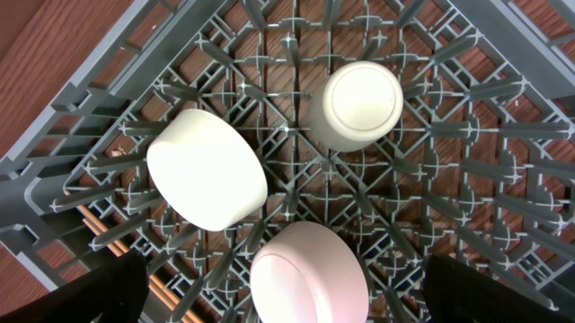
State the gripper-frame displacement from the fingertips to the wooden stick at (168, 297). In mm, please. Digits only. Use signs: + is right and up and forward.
[-142, -226, 178]
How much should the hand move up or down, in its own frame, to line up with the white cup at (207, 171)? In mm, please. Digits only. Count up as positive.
-34
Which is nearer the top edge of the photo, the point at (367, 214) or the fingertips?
the point at (367, 214)
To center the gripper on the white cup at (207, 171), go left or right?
left
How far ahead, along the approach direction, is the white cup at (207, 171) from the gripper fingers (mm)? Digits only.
136
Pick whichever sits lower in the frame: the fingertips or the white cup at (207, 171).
the fingertips
